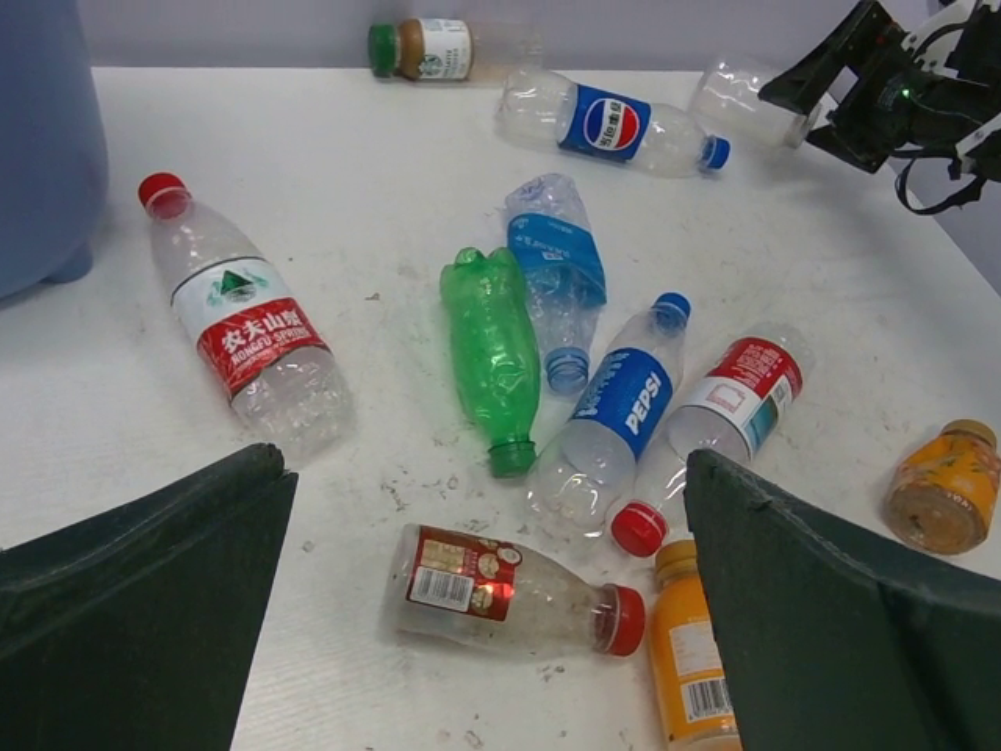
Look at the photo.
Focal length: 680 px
Is it a mistake to think the red cap seen at column 635, row 524 is larger in real life than the green bottle seen at column 484, row 290?
Answer:
Yes.
If the camera image were flipped horizontally, on which side of the green bottle seen at column 484, row 290 would the red cap seen at column 635, row 524 appear, right or left?
Answer:
Left.
Approaching the red cap seen at column 635, row 524 to sweep it over to the green bottle seen at column 484, row 290: come at it from the right or left, in camera terms?
Answer:
Right.
If the red cap seen at column 635, row 524 were laid flat and centered on top of the green bottle seen at column 484, row 290, would it overhang the edges?
Answer:
No.
In a NumPy image array indexed as img[row, col] with row 0 at the top, is the row index of the red cap seen at column 635, row 524 larger than that of the green bottle seen at column 484, row 290?
Answer:
Yes.
In a Cartesian frame with y pointing up over the image, would subtracting the y of the Pepsi bottle seen at column 599, row 124 from the y of the green bottle seen at column 484, row 290 give a positive or negative number?
Answer:
Negative.
